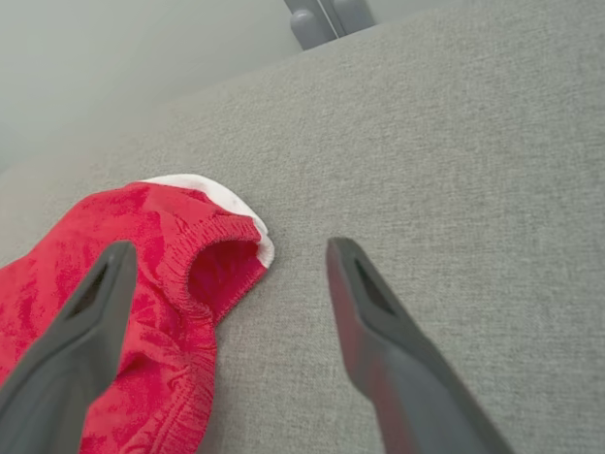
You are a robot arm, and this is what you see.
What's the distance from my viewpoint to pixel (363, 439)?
7.6 in
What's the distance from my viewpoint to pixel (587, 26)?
10.4 in
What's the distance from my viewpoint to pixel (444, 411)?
2.9 in
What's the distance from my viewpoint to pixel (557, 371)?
7.1 in
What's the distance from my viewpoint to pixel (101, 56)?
30.7 in
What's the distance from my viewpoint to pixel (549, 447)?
6.6 in
